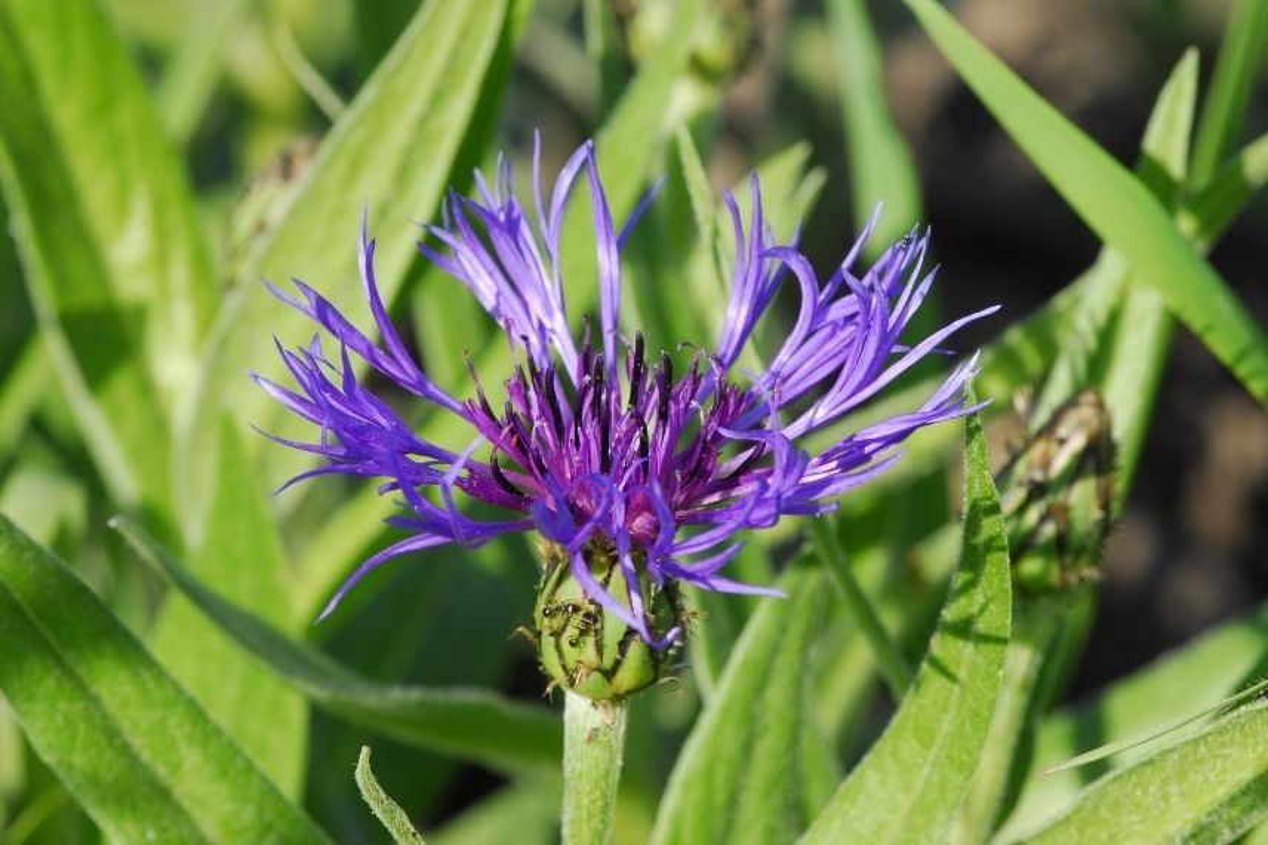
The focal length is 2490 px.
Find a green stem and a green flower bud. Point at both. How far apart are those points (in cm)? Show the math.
Green stem: pixel (861, 608), depth ≈ 21.0 cm
Green flower bud: pixel (1061, 498), depth ≈ 20.8 cm
Gap across the image ≈ 1.9 cm
Depth gap = 21.0 - 20.8 = 0.2 cm
Straight-line distance = √(gap across the image² + depth gap²) = √(1.9² + 0.2²) = 1.9 cm
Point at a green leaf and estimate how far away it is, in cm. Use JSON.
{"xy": [366, 700], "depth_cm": 21.8}
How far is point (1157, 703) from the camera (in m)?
0.26
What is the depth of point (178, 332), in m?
0.27
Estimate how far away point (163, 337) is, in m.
0.27
